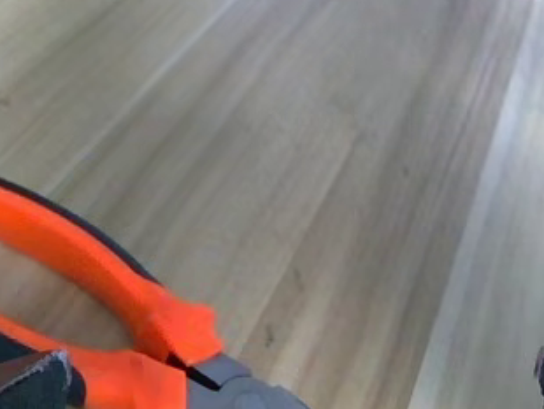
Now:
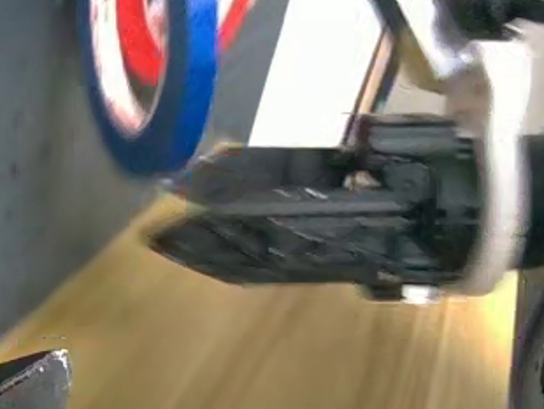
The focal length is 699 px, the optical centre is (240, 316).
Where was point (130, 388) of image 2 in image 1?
[149, 5]
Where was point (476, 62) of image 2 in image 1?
out of view
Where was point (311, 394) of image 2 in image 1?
[373, 54]
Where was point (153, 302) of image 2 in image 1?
out of view
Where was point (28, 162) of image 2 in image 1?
out of view
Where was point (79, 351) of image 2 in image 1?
out of view
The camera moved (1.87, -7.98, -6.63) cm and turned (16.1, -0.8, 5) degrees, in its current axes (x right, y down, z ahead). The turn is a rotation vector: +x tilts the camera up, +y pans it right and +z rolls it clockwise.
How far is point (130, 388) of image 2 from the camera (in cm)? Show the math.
Match in image 1: (149, 5)
Lens distortion: small
Corrected for the turn = (149, 5) rotated by (-16.1, 0.8, -5) degrees = (149, 227)
Shift in y = 227 - 388 = -161 px
Pixels from centre = 227 - 316 = -89 px
Depth = (focal length × move down - pixels from centre × move ahead) / shift = (699 × (-7.98) - (-89) × (-6.63)) / (-161) = (-5578.02 - 590.07) / (-161) = -6168.09 / (-161) = 38.3 cm
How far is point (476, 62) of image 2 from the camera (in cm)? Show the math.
Match in image 1: out of view, so can't triangulate
Depth ≈ 22.1 cm
